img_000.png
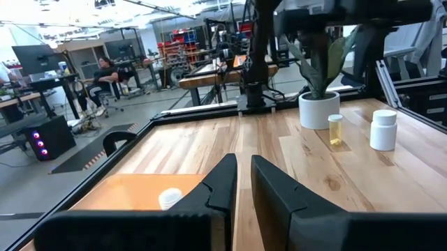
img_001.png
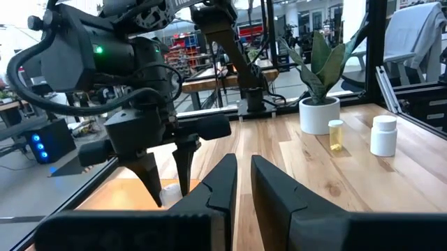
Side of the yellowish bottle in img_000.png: right.
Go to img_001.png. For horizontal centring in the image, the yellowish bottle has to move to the left.
